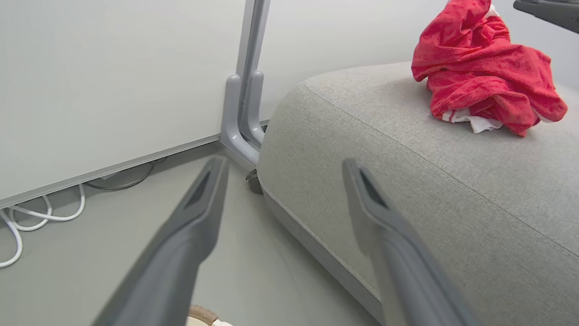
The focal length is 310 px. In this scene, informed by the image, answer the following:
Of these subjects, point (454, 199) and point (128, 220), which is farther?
point (128, 220)

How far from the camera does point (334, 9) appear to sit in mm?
827

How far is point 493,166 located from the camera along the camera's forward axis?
1.198 feet

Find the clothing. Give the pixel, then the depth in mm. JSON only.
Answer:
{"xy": [482, 66], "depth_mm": 391}

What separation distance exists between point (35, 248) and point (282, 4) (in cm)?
69.7

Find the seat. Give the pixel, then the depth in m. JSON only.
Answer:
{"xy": [489, 197], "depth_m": 0.341}

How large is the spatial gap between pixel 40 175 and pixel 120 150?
0.453 feet

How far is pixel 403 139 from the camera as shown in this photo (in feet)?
1.330

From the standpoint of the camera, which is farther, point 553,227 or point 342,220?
point 342,220

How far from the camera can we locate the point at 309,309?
55.4 centimetres

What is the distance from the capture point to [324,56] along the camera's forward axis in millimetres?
925

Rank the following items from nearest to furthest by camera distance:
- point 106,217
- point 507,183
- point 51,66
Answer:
point 507,183
point 51,66
point 106,217

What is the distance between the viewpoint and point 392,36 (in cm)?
114.9

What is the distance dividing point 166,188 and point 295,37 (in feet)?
1.632

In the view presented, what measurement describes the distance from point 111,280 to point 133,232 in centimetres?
10.7

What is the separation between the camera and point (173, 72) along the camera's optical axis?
1.965 ft

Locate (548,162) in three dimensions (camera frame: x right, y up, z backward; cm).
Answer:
(34.1, 0.0, -38.6)

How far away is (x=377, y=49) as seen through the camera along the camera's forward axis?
1.129 m

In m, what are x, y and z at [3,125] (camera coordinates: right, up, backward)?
(-0.430, 0.055, -0.444)
